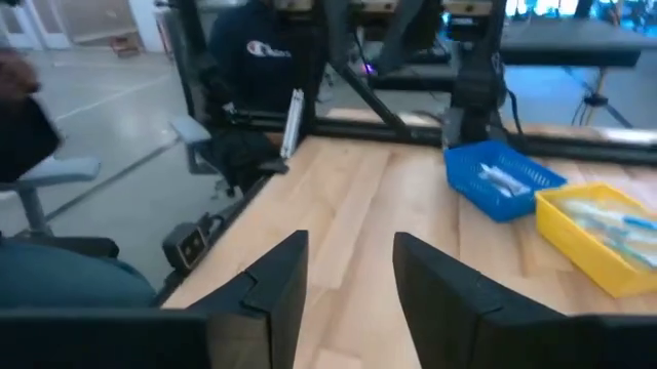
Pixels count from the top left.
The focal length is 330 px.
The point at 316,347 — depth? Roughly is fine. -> 13 inches.
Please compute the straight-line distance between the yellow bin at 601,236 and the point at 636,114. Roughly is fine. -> 133 inches.
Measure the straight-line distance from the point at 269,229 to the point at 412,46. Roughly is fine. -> 13 inches.
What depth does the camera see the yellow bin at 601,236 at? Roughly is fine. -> 15 inches.
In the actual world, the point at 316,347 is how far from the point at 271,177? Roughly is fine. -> 14 inches.
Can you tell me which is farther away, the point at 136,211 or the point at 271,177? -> The point at 136,211.
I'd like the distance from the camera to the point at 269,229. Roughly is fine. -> 20 inches.
